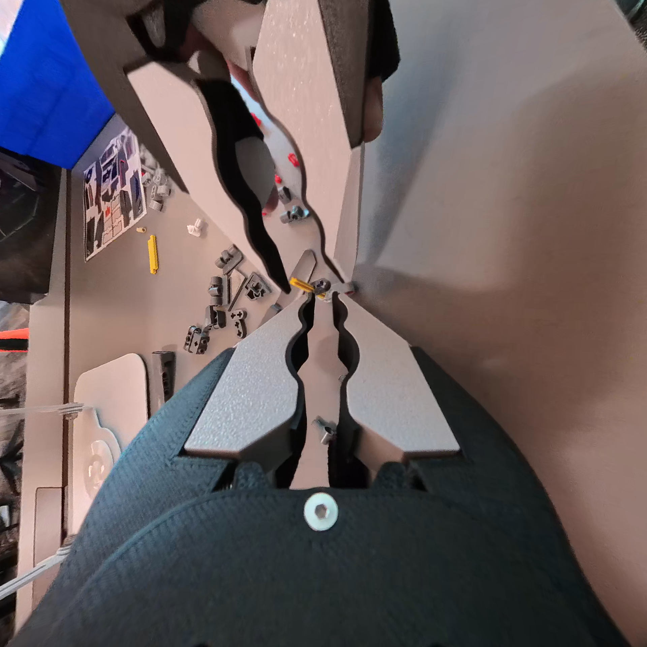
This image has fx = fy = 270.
The estimated depth of the spot at pixel <621, 276> from the camera is 10.9 cm.
The camera sees the spot at pixel <167, 545> at a depth of 4.5 cm.
Between the spot at pixel <645, 209> and the spot at pixel <198, 264>, the one lying at greater depth is the spot at pixel <198, 264>.
The distance between the lens and the spot at pixel <355, 408> is 7.3 cm.
Measured in 3D, the distance from the spot at pixel <634, 510> to the spot at pixel <355, 408> is 12.1 cm.
In camera coordinates, the spot at pixel <208, 392> has a depth of 7.8 cm.
The spot at pixel <634, 510> is at a depth of 10.1 cm.
